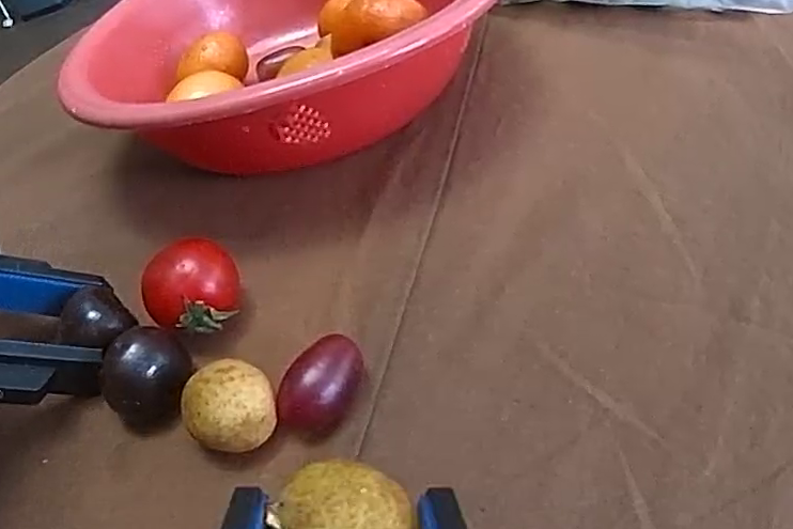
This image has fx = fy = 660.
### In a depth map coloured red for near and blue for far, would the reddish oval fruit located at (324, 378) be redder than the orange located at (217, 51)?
yes

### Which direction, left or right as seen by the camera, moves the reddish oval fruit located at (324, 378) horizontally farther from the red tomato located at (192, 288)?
right

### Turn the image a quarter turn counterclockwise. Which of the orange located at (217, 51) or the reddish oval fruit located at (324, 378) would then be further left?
the orange

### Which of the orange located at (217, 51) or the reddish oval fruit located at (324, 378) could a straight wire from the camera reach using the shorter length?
the reddish oval fruit

